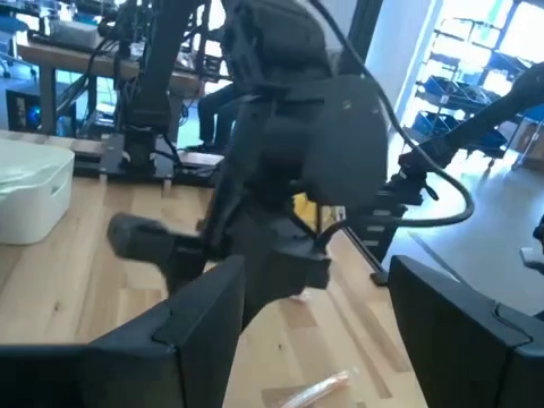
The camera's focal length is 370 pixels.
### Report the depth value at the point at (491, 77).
433.5 cm.

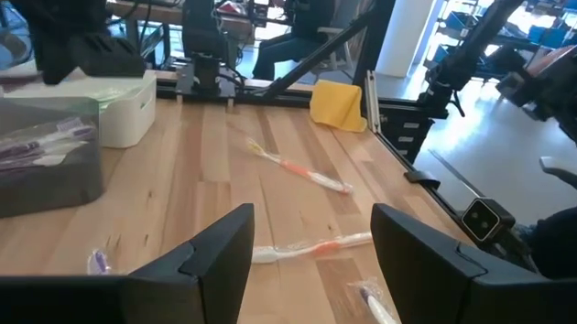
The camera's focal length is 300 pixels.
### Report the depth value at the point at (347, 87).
62.5 cm.

